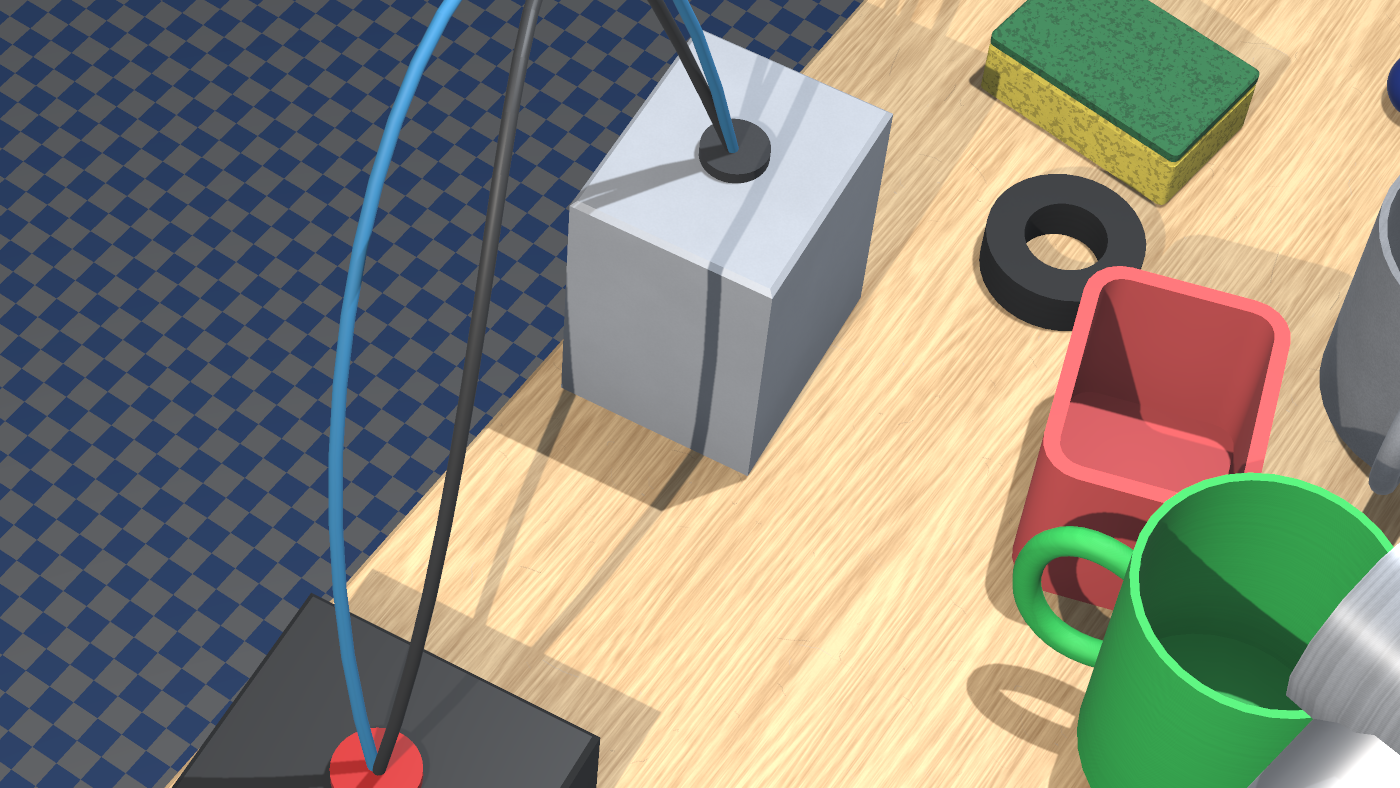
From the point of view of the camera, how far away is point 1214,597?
1.08 m

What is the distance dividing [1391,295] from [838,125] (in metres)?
0.20

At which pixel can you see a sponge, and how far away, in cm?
(1121,86), 120.2 cm

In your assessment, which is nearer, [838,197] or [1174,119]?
[838,197]

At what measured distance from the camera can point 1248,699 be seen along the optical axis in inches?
42.60

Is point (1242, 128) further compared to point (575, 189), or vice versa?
point (575, 189)

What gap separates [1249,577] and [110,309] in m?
1.25

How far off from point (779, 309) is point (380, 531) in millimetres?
1047

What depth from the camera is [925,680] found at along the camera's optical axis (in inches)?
42.63

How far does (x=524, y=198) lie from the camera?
2.23m

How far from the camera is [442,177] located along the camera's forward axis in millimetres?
2241

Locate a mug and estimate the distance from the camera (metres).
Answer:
(1215, 614), 1.085 metres

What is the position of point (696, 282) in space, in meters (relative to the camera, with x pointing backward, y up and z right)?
(-1.050, 0.038, -0.001)

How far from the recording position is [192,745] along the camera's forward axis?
196.5cm

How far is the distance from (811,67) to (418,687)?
351mm

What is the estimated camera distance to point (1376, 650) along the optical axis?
0.69m

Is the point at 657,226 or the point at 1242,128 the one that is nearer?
the point at 657,226

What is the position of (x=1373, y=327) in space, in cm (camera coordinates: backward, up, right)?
(-110.5, 2.4, 24.1)

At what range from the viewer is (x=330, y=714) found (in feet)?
3.29
